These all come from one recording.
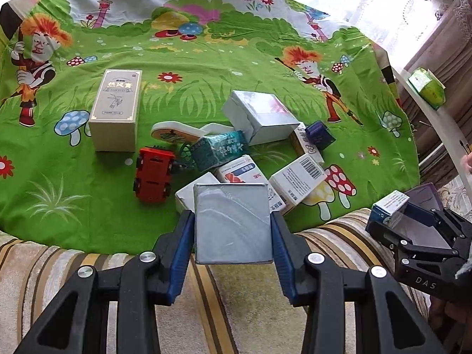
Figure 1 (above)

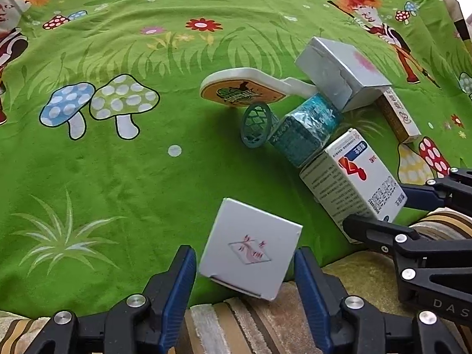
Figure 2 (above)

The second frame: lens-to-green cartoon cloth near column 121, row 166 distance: 16.6cm
